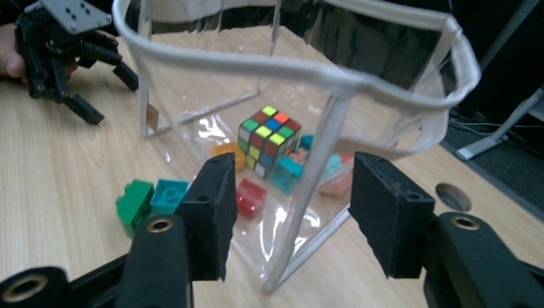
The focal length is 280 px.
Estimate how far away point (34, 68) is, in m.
0.310
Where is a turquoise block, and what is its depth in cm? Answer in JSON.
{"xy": [171, 189], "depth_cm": 28.7}
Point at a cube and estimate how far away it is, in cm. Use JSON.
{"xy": [268, 131], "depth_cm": 31.9}
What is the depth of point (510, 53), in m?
1.590
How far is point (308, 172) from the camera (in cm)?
15.2
